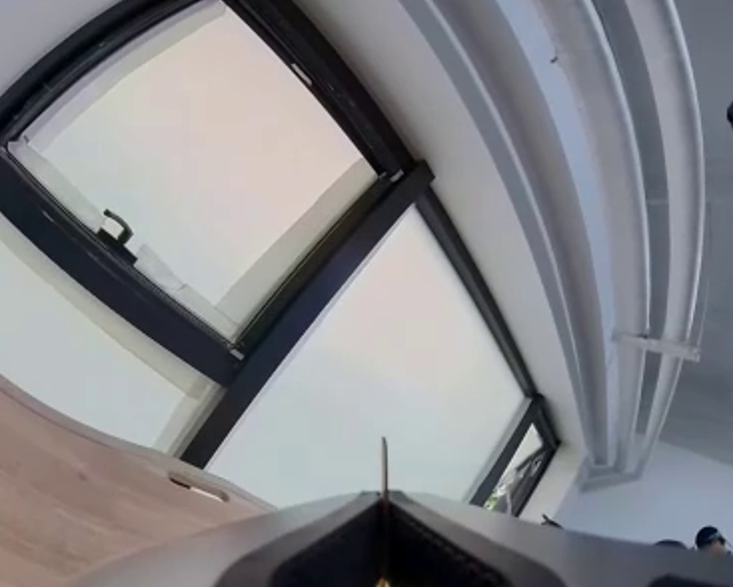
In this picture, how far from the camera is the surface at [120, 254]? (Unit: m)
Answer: 0.600 metres
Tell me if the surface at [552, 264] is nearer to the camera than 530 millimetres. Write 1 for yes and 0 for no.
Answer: 0
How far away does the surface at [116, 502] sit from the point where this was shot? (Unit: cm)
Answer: 23.2 centimetres
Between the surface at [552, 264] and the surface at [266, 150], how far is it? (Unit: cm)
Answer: 109.7 centimetres
